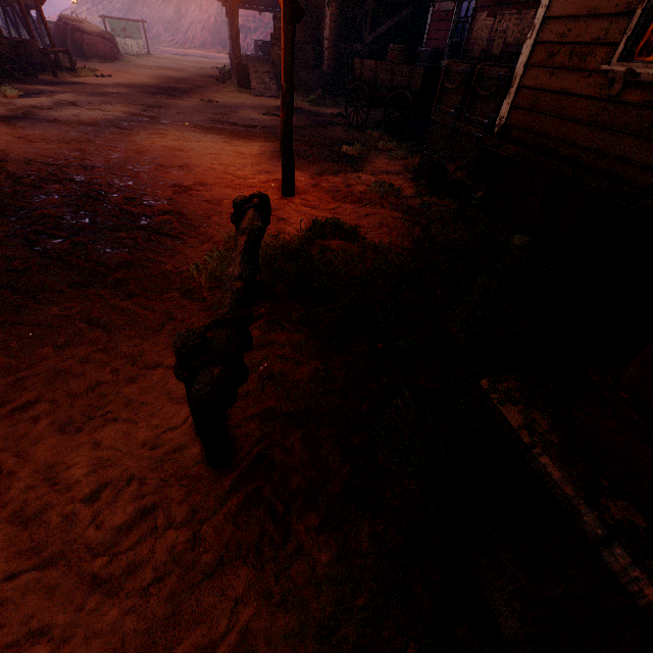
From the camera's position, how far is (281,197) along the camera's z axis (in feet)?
16.5

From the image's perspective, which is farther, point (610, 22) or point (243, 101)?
point (243, 101)

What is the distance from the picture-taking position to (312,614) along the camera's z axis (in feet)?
4.50

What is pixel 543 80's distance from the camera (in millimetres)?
3904

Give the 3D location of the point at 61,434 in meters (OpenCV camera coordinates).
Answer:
(-1.53, 0.62, 1.89)

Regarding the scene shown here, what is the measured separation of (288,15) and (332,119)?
7981 mm

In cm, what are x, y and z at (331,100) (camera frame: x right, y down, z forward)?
(20, -989, 1428)

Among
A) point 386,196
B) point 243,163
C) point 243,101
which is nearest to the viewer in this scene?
point 386,196

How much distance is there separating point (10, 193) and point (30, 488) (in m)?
4.66

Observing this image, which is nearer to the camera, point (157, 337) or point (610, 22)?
point (157, 337)

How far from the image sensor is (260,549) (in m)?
1.54

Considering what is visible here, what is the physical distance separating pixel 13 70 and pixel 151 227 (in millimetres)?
15704

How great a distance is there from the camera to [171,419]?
2.01 meters

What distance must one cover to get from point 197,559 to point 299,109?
13.8m

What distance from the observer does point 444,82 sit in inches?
268

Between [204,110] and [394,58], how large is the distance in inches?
232

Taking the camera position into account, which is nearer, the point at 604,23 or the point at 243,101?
the point at 604,23

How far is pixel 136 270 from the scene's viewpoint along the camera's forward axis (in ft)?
10.6

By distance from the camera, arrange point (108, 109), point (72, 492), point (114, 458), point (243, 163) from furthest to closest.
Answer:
point (108, 109) → point (243, 163) → point (114, 458) → point (72, 492)

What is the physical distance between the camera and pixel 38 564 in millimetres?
1420

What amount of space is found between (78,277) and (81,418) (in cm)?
172

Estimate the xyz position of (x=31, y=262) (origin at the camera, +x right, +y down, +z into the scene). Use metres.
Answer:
(-2.83, -0.61, 3.13)

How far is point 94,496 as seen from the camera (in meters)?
1.65
